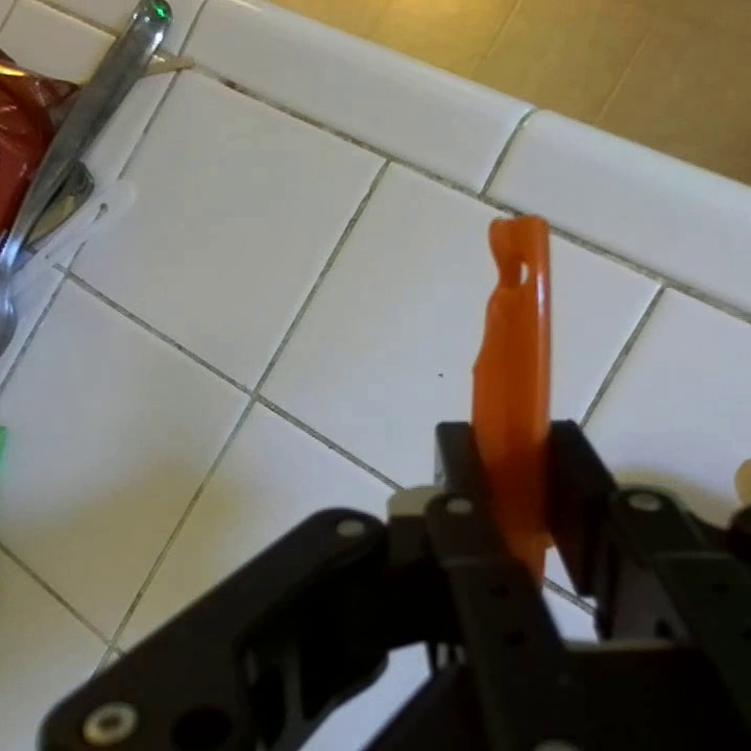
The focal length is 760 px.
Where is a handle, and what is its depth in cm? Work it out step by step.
Pixel: (509, 410)
Edge pixels: (473, 397), (549, 397)
Span in pixels = 549 − 473 = 76 px
Real span ≈ 1.6 cm
Distance from the camera = focal length × real span / span in pixels = 760 × 1.6 / 76 = 16.0 cm
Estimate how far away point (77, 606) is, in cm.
31.0
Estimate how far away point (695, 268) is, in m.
0.250
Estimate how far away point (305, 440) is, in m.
0.287
